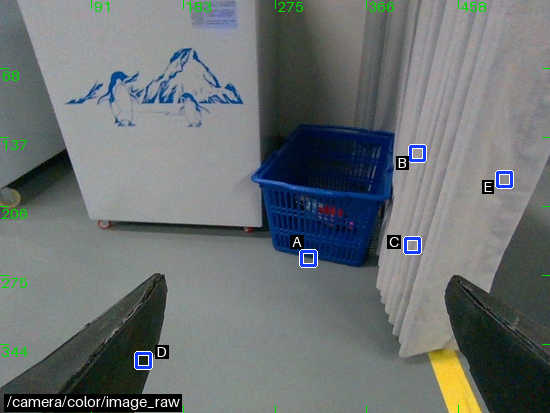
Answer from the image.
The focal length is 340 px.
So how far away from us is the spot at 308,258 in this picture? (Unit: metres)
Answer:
0.931 m
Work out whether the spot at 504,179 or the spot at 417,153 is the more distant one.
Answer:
The spot at 417,153
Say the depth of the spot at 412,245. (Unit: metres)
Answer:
0.593 m
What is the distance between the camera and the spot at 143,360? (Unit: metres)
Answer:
0.086 m
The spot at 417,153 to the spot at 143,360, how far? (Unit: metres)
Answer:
0.561 m
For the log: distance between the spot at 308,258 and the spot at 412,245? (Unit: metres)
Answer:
0.374 m
